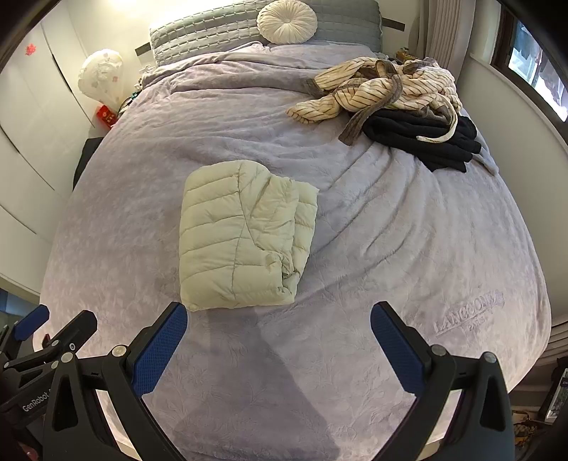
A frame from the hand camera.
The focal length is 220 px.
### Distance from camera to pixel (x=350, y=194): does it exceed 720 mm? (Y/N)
N

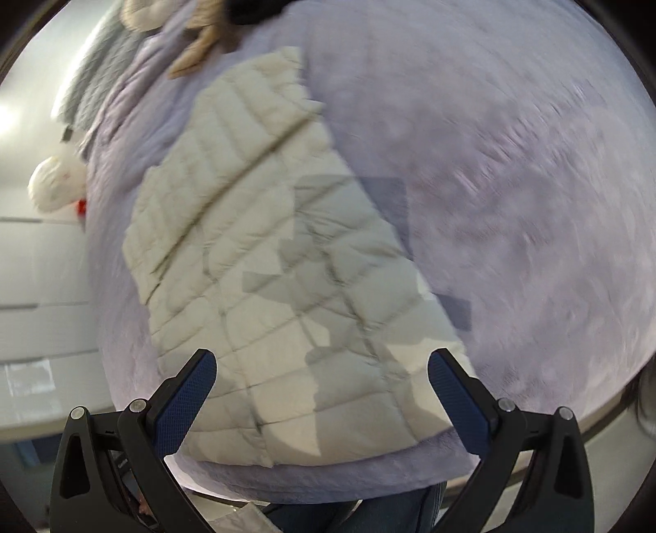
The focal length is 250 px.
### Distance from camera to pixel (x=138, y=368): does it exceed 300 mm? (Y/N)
Y

